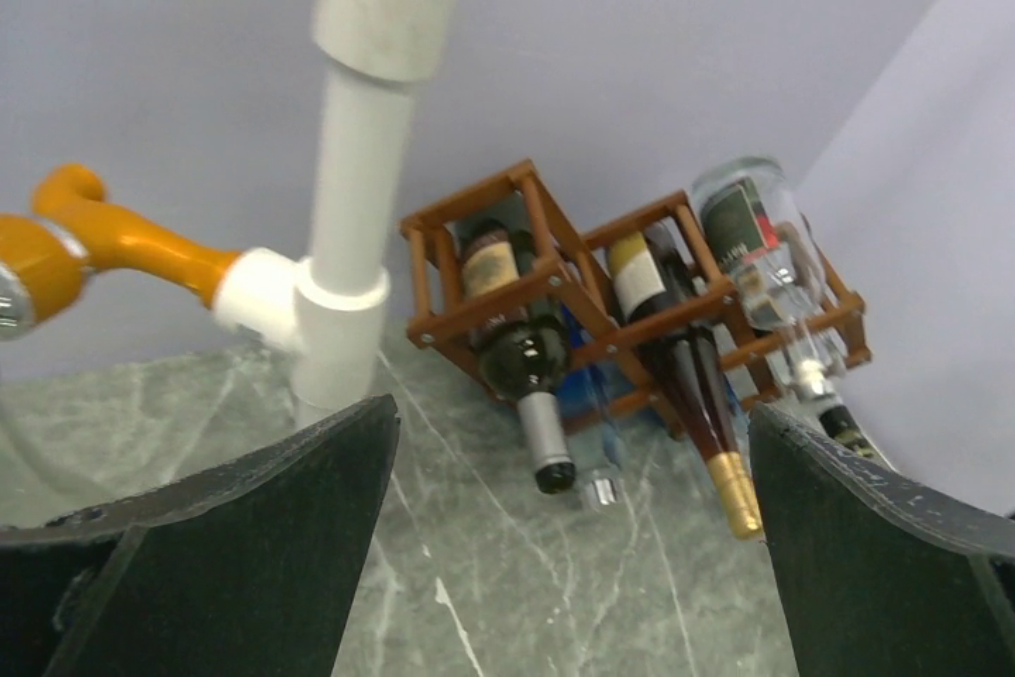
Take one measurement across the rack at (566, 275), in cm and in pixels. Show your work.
Real span ≈ 30.3 cm
Opposite edges: (412, 259), (751, 328)
Span in the image = √((751 − 412)² + (328 − 259)²) = 346 px
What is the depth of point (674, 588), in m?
0.565
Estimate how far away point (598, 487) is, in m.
0.507
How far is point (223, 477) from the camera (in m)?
0.093
